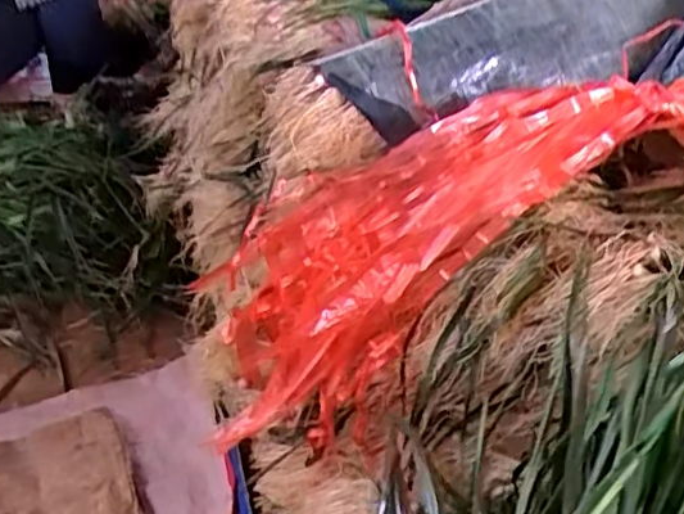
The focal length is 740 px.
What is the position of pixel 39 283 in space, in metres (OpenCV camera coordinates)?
(-0.513, 0.045, 1.262)

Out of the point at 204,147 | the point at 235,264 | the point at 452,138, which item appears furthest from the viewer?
the point at 204,147

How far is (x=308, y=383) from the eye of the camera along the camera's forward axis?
2.218 ft

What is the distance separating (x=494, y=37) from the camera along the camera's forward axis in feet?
2.388

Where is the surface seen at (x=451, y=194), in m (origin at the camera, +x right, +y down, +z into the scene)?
(0.090, -0.051, 0.605)

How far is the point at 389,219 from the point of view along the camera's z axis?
65.2 cm

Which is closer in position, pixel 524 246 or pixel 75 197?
pixel 524 246

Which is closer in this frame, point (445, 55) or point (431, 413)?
point (431, 413)

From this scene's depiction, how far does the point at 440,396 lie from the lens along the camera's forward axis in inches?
22.67

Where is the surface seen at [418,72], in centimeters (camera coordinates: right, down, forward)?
(7.9, -18.8, 75.3)

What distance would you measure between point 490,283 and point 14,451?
70.7cm

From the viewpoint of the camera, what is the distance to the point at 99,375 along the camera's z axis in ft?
3.686

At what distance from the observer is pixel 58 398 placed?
3.496 ft

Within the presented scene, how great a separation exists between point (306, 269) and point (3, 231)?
0.773m

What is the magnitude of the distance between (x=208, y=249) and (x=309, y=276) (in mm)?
549

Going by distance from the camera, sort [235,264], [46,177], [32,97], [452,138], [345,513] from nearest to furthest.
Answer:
[345,513] < [452,138] < [235,264] < [46,177] < [32,97]

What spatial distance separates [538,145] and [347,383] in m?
0.271

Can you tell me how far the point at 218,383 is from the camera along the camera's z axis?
32.65 inches

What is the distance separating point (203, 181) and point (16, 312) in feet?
1.421

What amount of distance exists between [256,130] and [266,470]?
407 millimetres

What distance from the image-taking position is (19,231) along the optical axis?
1278 millimetres

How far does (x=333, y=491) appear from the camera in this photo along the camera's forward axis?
20.67 inches

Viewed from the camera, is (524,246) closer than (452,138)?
Yes
